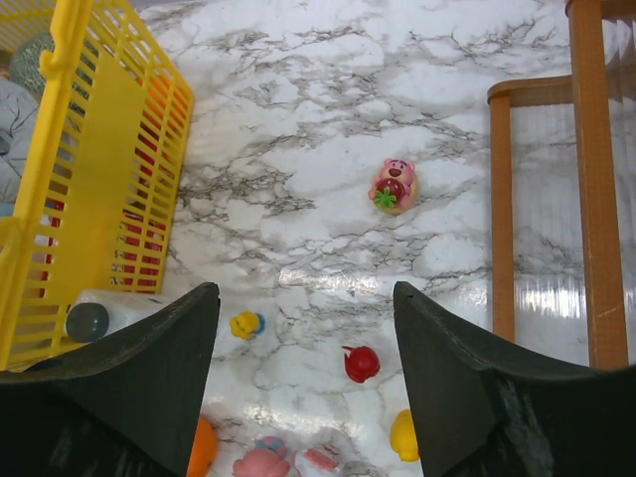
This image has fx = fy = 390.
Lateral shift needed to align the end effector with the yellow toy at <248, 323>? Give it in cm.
Left 7.4 centimetres
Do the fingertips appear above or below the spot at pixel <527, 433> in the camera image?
Above
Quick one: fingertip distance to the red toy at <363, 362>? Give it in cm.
27.6 centimetres
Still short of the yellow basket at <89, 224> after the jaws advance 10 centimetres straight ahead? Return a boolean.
True
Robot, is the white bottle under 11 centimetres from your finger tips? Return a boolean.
False
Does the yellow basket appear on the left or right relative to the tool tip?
Left
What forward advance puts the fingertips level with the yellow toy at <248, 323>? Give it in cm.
13.1 centimetres
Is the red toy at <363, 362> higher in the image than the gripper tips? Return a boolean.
False
